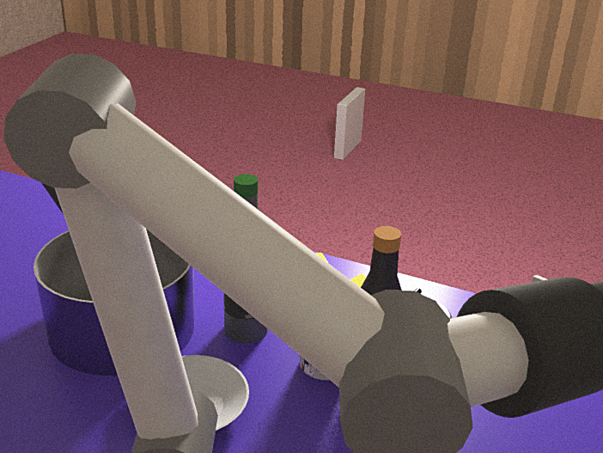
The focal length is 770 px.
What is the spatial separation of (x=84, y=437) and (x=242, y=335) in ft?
0.80

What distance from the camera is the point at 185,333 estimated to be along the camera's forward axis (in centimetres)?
101.3

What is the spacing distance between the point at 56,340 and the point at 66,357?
0.96 inches

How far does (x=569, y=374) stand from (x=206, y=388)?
60.5 cm

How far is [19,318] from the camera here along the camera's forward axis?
41.84 inches

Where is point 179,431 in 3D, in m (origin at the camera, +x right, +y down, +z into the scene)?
(-0.093, 0.157, 0.590)

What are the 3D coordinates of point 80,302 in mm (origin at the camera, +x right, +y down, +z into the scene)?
(-261, 89, 909)

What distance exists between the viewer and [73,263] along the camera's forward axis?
42.09 inches

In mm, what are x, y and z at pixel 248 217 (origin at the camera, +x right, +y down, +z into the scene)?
(-29, -5, 419)

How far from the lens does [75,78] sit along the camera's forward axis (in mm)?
458

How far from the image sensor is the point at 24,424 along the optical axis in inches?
35.08

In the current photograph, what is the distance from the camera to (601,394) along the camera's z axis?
0.97 metres

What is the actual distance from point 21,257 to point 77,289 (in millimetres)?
162

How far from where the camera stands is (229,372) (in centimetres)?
95.3

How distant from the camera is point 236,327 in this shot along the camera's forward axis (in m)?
1.02

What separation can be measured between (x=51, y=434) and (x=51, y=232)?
0.46 meters

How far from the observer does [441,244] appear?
9.482ft

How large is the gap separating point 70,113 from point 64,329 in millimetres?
558
